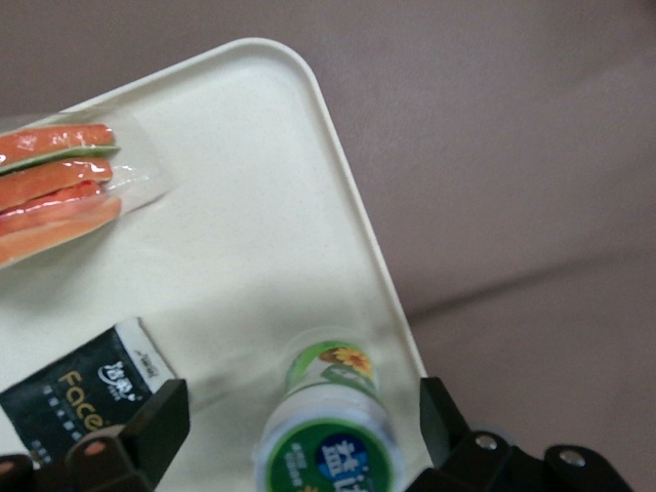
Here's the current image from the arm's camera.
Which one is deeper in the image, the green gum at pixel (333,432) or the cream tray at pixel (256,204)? cream tray
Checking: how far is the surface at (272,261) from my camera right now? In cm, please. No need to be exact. 22
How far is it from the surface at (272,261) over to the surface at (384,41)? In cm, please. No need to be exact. 13
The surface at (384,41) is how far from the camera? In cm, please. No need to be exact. 21
